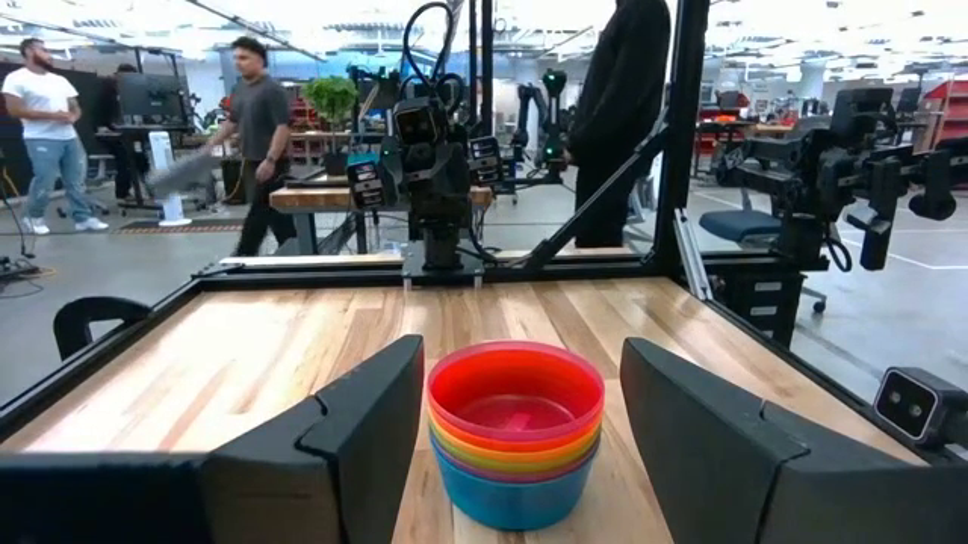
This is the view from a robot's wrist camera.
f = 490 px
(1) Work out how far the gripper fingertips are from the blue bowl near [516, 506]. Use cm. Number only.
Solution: 23.0
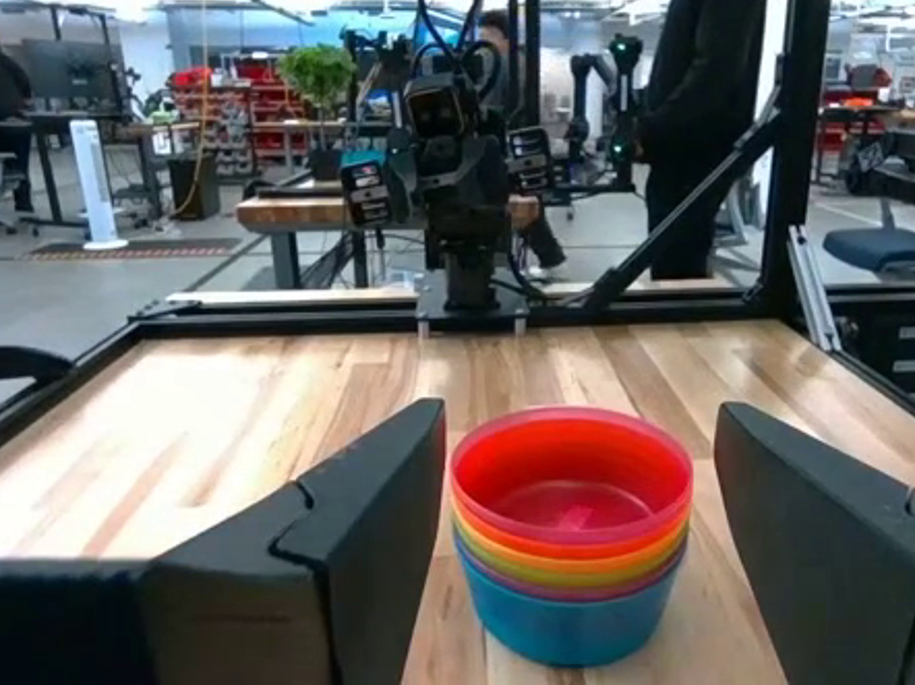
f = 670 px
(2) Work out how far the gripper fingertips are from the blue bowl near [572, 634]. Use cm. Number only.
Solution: 22.9
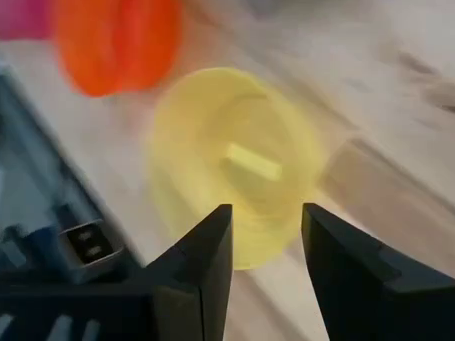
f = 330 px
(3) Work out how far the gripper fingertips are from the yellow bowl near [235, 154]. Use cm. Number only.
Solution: 12.8
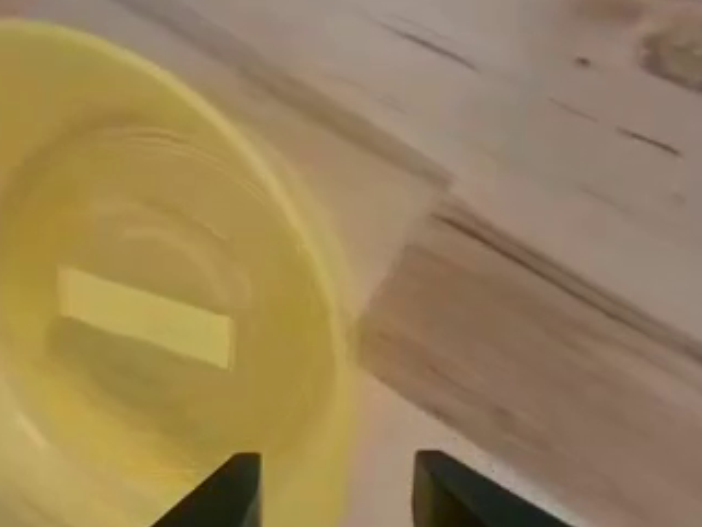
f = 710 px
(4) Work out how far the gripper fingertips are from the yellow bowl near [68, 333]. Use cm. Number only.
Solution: 9.4
